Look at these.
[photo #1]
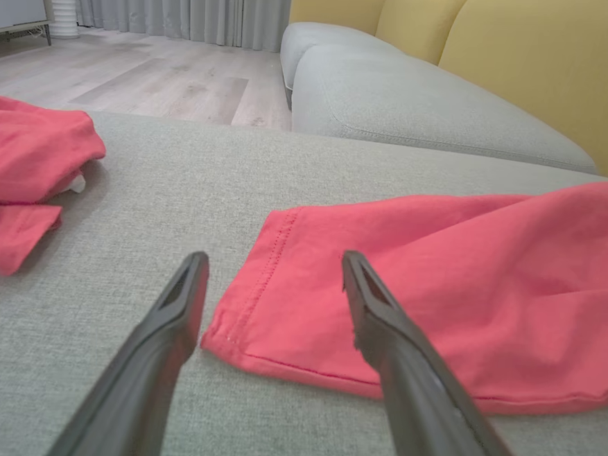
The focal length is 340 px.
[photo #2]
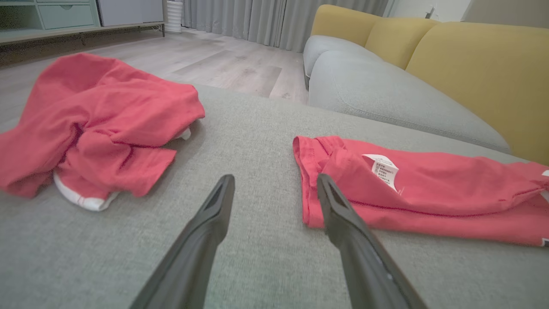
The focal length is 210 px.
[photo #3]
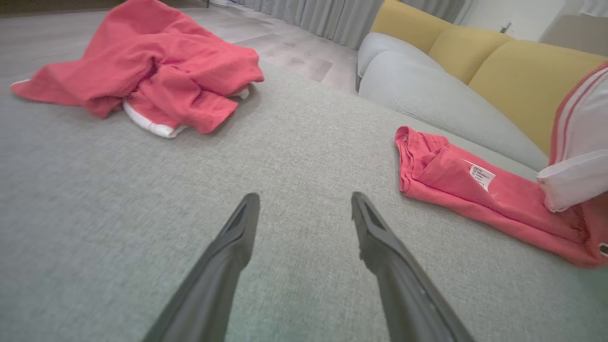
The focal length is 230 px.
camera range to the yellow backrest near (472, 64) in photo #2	87 centimetres
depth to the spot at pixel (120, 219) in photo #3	13 centimetres
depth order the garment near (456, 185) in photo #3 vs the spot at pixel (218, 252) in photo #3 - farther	the garment near (456, 185) in photo #3
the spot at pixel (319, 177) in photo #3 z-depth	20 centimetres
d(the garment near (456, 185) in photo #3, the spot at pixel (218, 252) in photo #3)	21 centimetres
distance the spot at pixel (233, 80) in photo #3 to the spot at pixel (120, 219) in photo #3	15 centimetres
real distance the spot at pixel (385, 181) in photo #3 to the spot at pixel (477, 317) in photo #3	12 centimetres
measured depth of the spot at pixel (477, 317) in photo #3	15 centimetres
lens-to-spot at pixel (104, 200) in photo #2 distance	15 centimetres
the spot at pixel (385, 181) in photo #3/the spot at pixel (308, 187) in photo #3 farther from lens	the spot at pixel (385, 181) in photo #3
